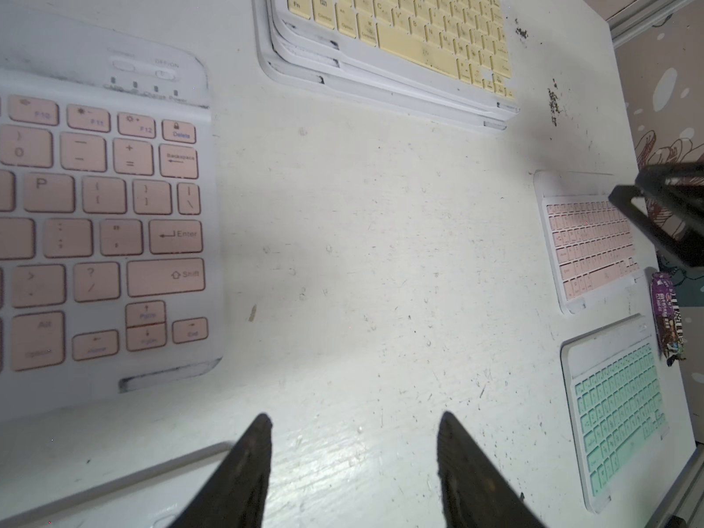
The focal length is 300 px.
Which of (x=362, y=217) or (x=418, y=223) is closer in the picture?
(x=362, y=217)

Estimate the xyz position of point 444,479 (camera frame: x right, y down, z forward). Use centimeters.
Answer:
(2.8, 6.0, 8.9)

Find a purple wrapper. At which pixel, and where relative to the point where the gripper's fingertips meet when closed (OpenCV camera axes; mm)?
(666, 319), offset (470, 29, 344)

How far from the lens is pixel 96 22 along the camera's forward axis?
0.425ft

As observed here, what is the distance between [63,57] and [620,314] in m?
0.569

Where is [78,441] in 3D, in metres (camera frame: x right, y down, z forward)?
(-0.103, 0.063, 0.113)

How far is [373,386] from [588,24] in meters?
0.670

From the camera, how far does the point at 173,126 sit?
0.451ft

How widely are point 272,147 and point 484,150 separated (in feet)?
0.683

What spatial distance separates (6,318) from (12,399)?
0.086 feet

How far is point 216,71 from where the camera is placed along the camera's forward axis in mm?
159

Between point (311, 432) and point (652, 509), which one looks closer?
point (311, 432)

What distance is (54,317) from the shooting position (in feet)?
0.359

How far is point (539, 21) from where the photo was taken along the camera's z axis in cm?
38.8

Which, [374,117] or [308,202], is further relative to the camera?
[374,117]

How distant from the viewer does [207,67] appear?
15.5 centimetres

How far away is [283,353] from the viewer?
15.9 centimetres

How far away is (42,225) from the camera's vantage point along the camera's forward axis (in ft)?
0.365
